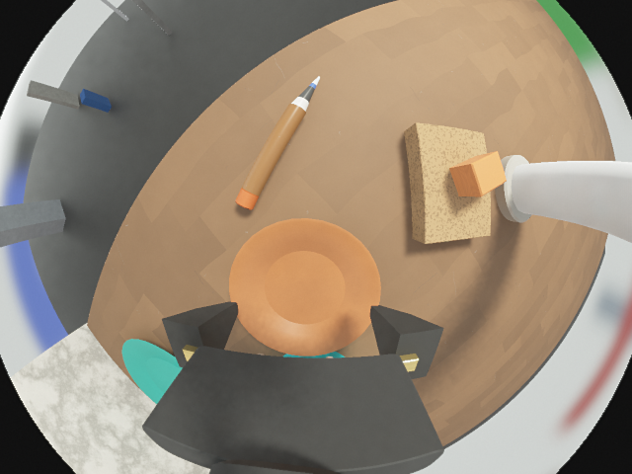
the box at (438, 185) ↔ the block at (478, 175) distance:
4.1 cm.
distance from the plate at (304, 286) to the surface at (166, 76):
182.7 cm.
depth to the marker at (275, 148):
17.0 cm.
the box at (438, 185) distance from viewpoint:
16.4 cm.
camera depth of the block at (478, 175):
12.8 cm.
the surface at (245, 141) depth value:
18.6 cm.
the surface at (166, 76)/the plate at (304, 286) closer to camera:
The plate at (304, 286).
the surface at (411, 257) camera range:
20.6 cm.
